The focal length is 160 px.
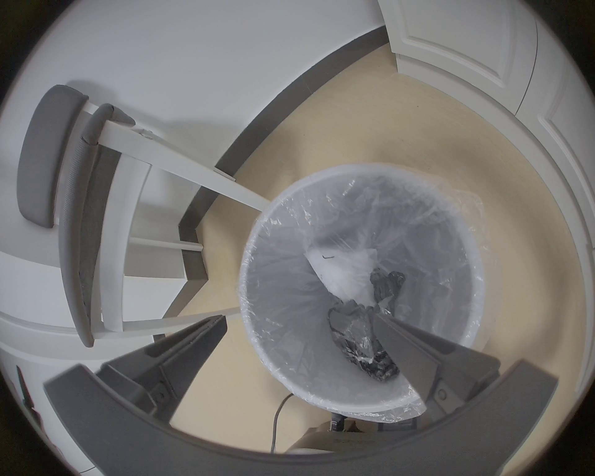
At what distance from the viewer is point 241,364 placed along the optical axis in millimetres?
466

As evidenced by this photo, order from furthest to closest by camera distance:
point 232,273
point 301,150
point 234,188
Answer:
1. point 232,273
2. point 301,150
3. point 234,188

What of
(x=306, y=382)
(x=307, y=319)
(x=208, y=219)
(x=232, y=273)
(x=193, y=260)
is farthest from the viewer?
(x=208, y=219)

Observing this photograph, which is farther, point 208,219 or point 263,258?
point 208,219

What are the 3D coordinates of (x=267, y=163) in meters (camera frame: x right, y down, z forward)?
(-0.109, -0.275, 0.539)

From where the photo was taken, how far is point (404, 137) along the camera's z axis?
0.32 metres

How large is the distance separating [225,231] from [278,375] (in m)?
0.55

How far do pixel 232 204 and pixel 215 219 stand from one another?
0.397 feet

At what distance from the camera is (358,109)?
0.39 meters

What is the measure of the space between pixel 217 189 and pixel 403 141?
0.44 metres

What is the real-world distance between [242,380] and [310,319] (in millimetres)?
541

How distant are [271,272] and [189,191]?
60.1 centimetres

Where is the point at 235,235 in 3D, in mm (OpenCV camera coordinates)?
(-225, -15, 554)

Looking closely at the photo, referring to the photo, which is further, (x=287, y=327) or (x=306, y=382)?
(x=287, y=327)

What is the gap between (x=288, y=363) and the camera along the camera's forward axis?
5.65 inches

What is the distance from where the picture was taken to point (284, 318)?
180mm

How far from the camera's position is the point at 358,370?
13.2 cm

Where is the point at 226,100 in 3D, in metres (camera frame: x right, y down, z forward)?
(-0.229, -0.449, 0.387)

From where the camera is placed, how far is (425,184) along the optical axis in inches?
3.93

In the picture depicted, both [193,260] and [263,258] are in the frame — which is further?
[193,260]

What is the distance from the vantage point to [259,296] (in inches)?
7.02

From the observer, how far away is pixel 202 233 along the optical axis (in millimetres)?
681

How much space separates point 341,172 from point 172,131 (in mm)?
570
